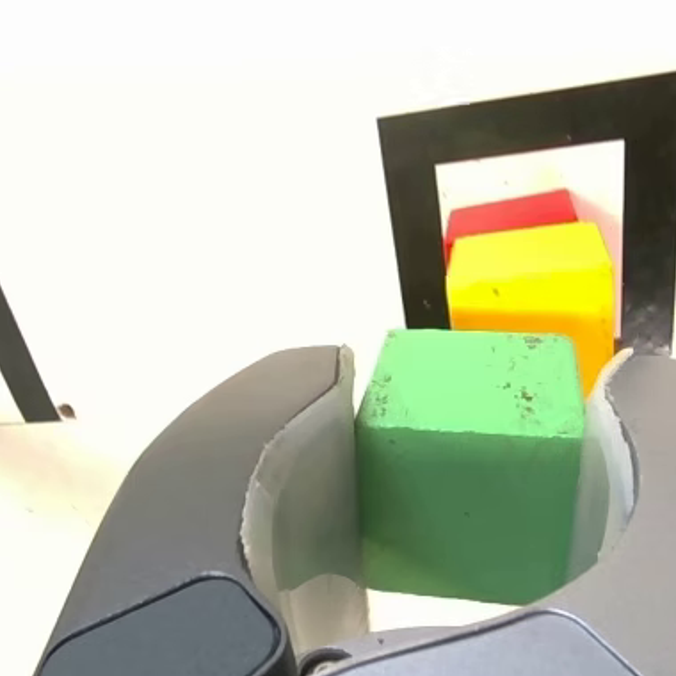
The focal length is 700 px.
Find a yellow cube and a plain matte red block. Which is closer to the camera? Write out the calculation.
Yellow cube: at (527, 280), depth: about 16.8 cm
Plain matte red block: at (547, 209), depth: about 22.6 cm
Compare the depths: 16.8 < 22.6
Closer: yellow cube
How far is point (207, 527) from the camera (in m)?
0.080
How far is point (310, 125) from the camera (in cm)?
23.9
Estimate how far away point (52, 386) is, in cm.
31.8
